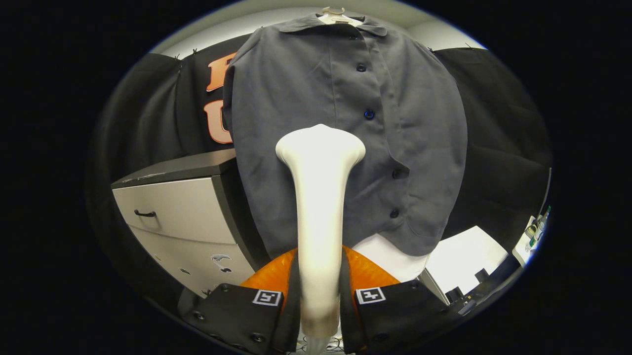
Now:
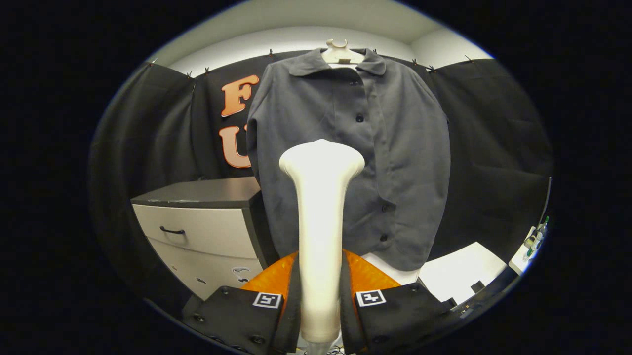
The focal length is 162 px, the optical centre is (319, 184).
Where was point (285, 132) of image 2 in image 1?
[269, 81]
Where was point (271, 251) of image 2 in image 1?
[253, 234]
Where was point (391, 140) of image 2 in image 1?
[400, 95]
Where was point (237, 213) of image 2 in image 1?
[207, 184]
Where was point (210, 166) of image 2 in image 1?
[195, 146]
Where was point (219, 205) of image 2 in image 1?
[187, 176]
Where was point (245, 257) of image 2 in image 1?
[223, 242]
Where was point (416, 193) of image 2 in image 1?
[432, 158]
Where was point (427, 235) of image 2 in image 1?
[442, 212]
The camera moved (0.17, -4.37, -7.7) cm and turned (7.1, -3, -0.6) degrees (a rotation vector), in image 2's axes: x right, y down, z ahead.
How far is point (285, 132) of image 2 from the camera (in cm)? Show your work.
Same point in image 1: (269, 81)
Lens distortion: too large to triangulate
Depth by eye ≈ 29.4 cm
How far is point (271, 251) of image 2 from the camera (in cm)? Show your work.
Same point in image 1: (253, 234)
Lens distortion: too large to triangulate
Depth by eye ≈ 37.7 cm
